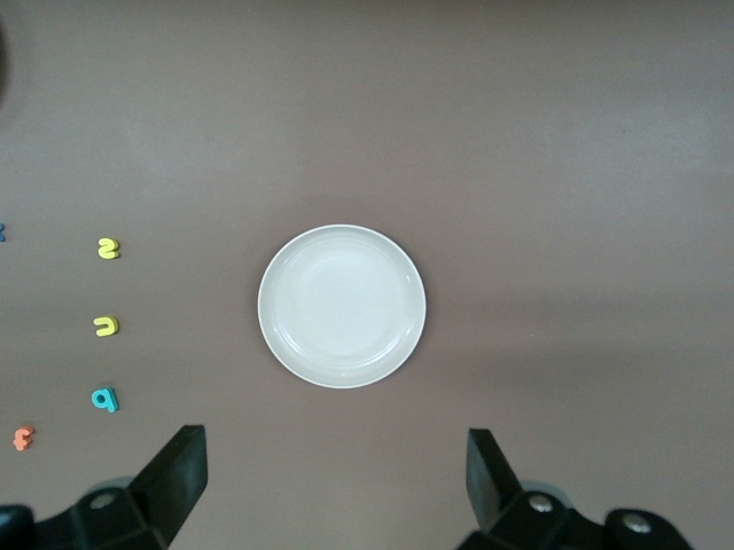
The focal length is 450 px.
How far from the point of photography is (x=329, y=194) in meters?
0.528

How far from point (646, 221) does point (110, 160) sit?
2.118 ft

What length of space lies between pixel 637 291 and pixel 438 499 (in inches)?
14.44

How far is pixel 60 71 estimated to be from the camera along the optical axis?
51.1 cm

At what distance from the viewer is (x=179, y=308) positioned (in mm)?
551

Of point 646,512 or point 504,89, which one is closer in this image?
point 646,512

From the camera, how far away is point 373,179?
1.723 feet

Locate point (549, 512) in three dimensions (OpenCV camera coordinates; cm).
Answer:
(4.1, 5.4, 10.0)

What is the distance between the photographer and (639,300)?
1.783 feet

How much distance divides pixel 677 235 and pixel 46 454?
0.851 m

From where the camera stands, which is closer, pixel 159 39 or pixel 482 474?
pixel 482 474

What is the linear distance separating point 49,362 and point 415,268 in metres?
0.482

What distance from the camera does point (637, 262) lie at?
0.537 meters

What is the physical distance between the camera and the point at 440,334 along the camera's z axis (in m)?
0.552

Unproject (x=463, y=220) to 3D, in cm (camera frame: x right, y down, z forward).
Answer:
(11.2, -6.7, 53.1)

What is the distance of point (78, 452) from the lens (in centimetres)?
58.2

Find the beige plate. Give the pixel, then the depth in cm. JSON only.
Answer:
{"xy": [342, 306], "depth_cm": 54.3}

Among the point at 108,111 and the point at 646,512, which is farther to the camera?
the point at 108,111
